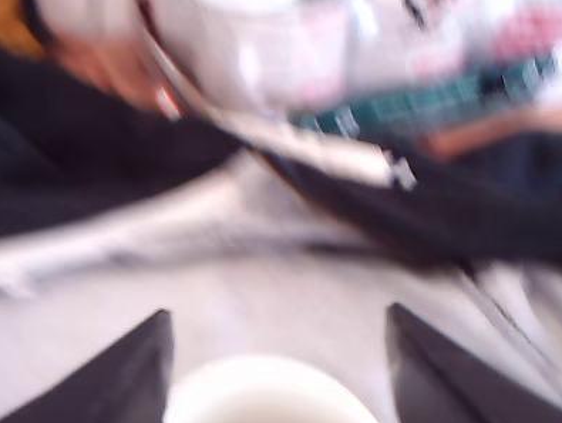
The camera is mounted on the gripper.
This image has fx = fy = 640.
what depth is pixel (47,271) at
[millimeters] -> 339 millimeters
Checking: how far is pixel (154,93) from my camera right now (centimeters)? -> 41.0 centimeters
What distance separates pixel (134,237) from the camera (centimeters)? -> 32.7 centimeters
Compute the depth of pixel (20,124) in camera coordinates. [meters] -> 0.346 meters
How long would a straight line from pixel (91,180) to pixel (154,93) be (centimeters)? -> 9.4 centimeters
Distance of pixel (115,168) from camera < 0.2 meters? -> No
